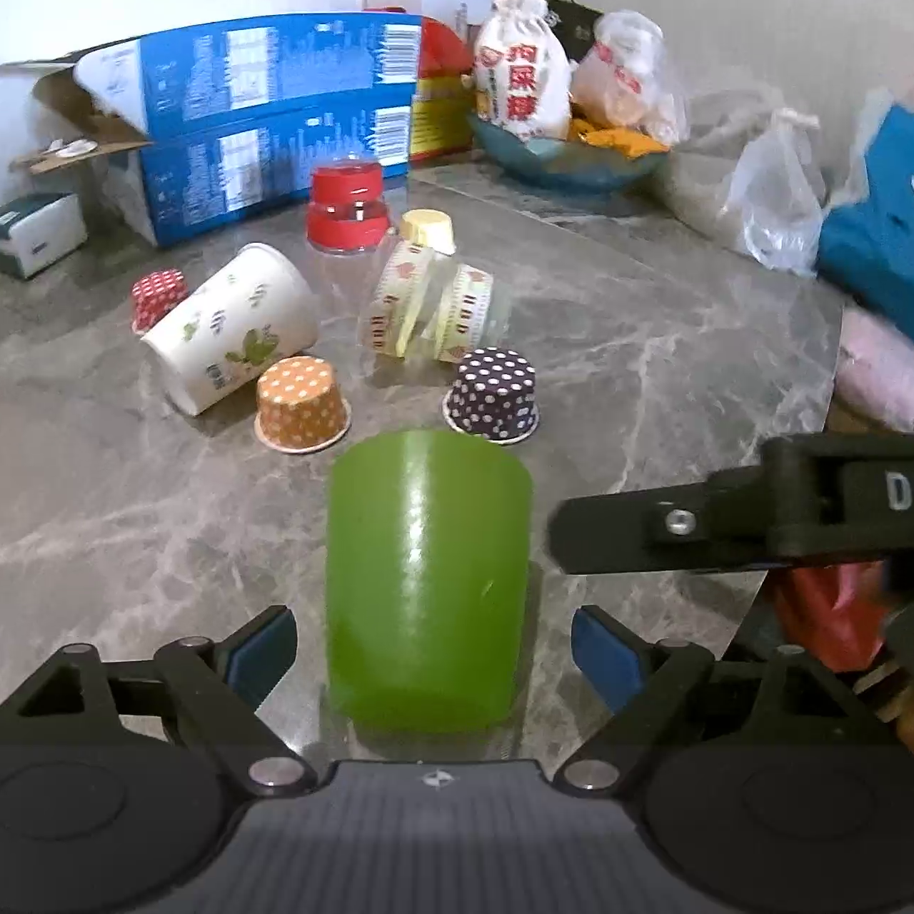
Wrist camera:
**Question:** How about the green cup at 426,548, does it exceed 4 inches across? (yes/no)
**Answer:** No.

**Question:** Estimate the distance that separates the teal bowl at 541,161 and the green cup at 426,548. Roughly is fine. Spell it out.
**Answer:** Twenty inches.

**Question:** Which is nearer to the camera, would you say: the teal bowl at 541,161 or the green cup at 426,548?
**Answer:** The green cup.

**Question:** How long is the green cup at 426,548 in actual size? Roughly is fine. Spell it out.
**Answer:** Three inches.

